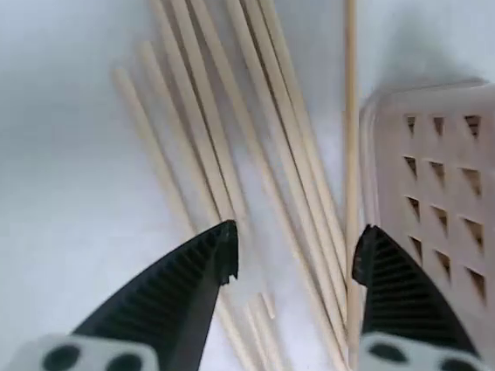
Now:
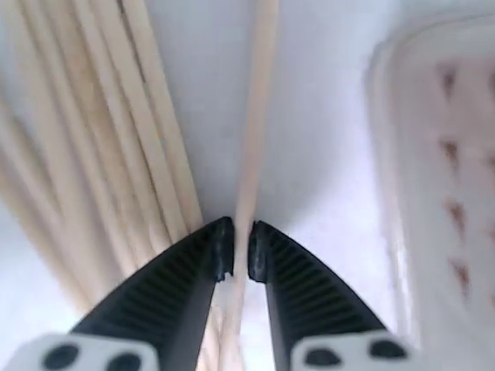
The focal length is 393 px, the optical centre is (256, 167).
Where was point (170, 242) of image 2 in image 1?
[221, 222]
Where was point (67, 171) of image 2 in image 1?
[161, 163]
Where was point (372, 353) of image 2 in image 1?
on the gripper
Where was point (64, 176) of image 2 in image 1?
[158, 166]
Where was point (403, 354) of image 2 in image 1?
on the gripper
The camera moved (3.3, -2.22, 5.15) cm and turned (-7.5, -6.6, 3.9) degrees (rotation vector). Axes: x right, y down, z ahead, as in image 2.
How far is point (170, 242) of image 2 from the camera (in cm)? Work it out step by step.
In image 1: (221, 222)
Lens distortion: small
Corrected for the turn = (221, 222) rotated by (7.5, 6.6, -3.9) degrees = (269, 171)
Disparity in x = 269 - 170 = 99 px
Pixels from centre = 269 - 256 = 13 px
Depth = (focal length * move right - pixels from centre * move ahead) / disparity = (393 * 3.3 - 13 * 5.15) / 99 = (1296.9 - 66.95) / 99 = 1229.95 / 99 = 12.4 cm
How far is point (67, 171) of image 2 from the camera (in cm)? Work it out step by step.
In image 1: (161, 163)
Lens distortion: small
Corrected for the turn = (161, 163) rotated by (7.5, 6.6, -3.9) degrees = (205, 117)
Disparity in x = 205 - 67 = 138 px
Pixels from centre = 205 - 256 = -51 px
Depth = (focal length * move right - pixels from centre * move ahead) / disparity = (393 * 3.3 - (-51) * 5.15) / 138 = (1296.9 - (-262.65)) / 138 = 1559.55 / 138 = 11.3 cm
